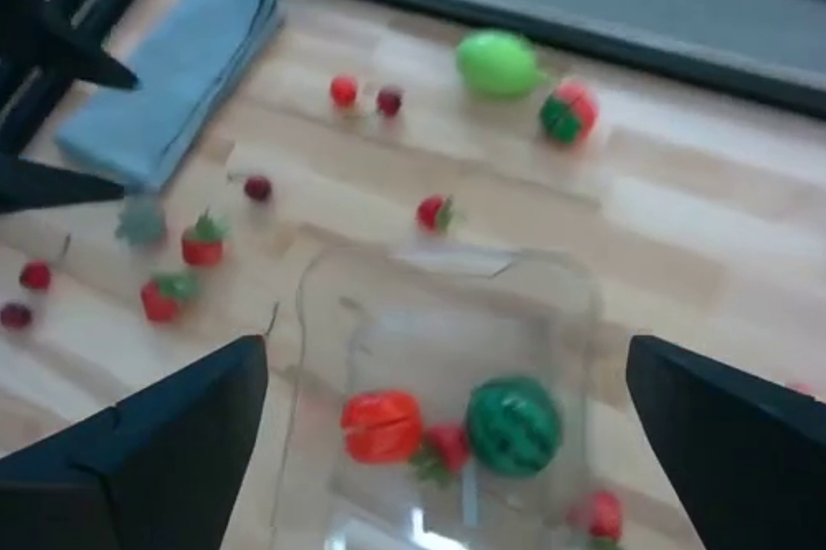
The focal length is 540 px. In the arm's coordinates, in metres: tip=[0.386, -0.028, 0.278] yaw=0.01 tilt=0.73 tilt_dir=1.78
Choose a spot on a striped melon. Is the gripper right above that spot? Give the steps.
Striped melon: pixel (514, 421)
Spot straight below the gripper: (496, 428)
Error right in the picture: about 0.011 m
Error up in the picture: about 0.003 m
Picture right, in the arm's axes = (cos(yaw), sin(yaw)) = (cos(0.01), sin(0.01)) = (1.000, 0.010)
Picture up, in the arm's axes = (-sin(yaw), cos(yaw)) = (-0.010, 1.000)
Move = error right * picture right + error up * picture up = 0.011 * (1.000, 0.010) + 0.003 * (-0.010, 1.000) = (0.011, 0.003) m
Goal = tip + move = (0.386, -0.028) + (0.011, 0.003) = (0.397, -0.025) m
Distance to move = sqrt(0.011^2 + 0.003^2) = 0.011 m
Lined up (within 0.02 m)? 0.011 < 0.02, so yes
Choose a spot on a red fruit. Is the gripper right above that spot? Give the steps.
Red fruit: pixel (380, 423)
Spot straight below the gripper: (496, 428)
Error right in the picture: about -0.071 m
Error up in the picture: about 0.004 m
Picture right, in the arm's axes = (cos(yaw), sin(yaw)) = (cos(0.01), sin(0.01)) = (1.000, 0.010)
Picture up, in the arm's axes = (-sin(yaw), cos(yaw)) = (-0.010, 1.000)
Move = error right * picture right + error up * picture up = -0.071 * (1.000, 0.010) + 0.004 * (-0.010, 1.000) = (-0.071, 0.003) m
Goal = tip + move = (0.386, -0.028) + (-0.071, 0.003) = (0.315, -0.025) m
Distance to move = sqrt((-0.071)^2 + 0.003^2) = 0.071 m
Lined up (within 0.02 m)? 0.071 >= 0.02, so no
